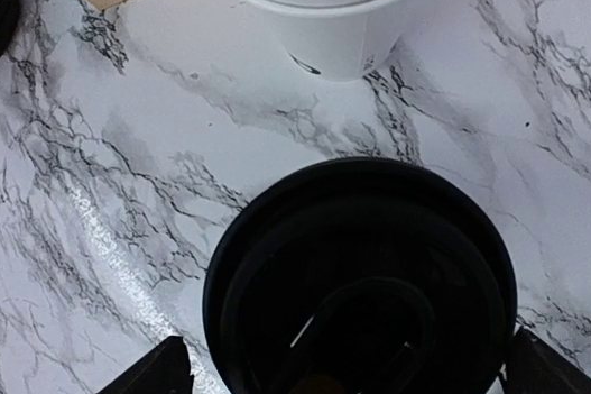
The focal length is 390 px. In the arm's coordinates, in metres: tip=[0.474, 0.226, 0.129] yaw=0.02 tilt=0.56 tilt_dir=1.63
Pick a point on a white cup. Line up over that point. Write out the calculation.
White cup: at (336, 43)
Spot straight below the gripper: (348, 362)
Error right in the picture: about -0.004 m
Error up in the picture: about 0.104 m
Picture right, in the arm's axes = (cos(yaw), sin(yaw)) = (cos(0.02), sin(0.02)) = (1.000, 0.020)
Picture up, in the arm's axes = (-sin(yaw), cos(yaw)) = (-0.020, 1.000)
Move = error right * picture right + error up * picture up = -0.004 * (1.000, 0.020) + 0.104 * (-0.020, 1.000) = (-0.006, 0.104) m
Goal = tip + move = (0.474, 0.226) + (-0.006, 0.104) = (0.468, 0.330) m
Distance to move = sqrt((-0.006)^2 + 0.104^2) = 0.104 m
Lined up to begin with (within 0.02 m)? 0.104 >= 0.02, so no
